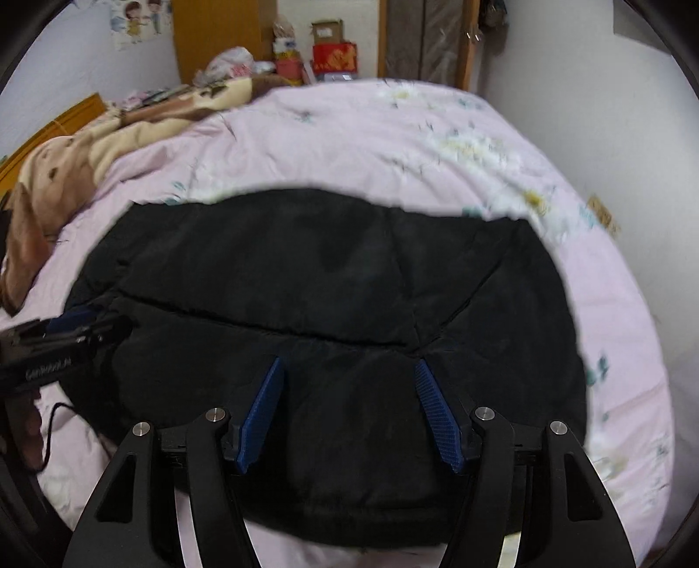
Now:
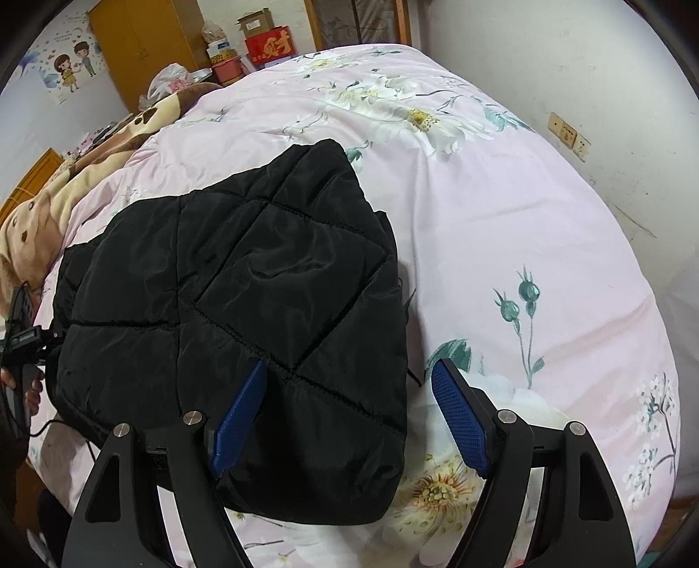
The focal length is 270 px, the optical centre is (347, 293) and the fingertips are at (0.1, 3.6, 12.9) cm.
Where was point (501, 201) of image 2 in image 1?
[592, 294]
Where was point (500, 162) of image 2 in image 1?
[593, 260]
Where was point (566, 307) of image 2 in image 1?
[620, 380]
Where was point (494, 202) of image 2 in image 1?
[588, 294]
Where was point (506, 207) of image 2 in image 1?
[595, 300]
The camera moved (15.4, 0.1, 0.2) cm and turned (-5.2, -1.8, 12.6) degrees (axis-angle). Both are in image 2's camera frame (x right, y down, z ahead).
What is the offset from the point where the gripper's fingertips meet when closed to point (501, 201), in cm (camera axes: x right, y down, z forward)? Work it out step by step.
In image 1: (592, 294)
Lens distortion: too large to triangulate
Depth by eye ≈ 21.3 cm
Right of the camera ≈ 14.5 cm
Down from the camera ≈ -8.6 cm
From the fingertips = (right, down, depth) - fingertips = (14.5, -8.6, 21.3) - (0.1, 3.6, 12.9) = (14.4, -12.2, 8.4) cm
Is that point where the fingertips would close? no
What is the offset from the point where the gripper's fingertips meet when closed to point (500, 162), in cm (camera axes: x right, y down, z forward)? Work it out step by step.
In image 1: (593, 260)
Lens distortion: too large to triangulate
Depth by eye ≈ 22.6 cm
Right of the camera ≈ 16.2 cm
Down from the camera ≈ -13.8 cm
From the fingertips = (right, down, depth) - fingertips = (16.2, -13.8, 22.6) - (0.1, 3.6, 12.9) = (16.1, -17.4, 9.7) cm
Is that point where the fingertips would close? no
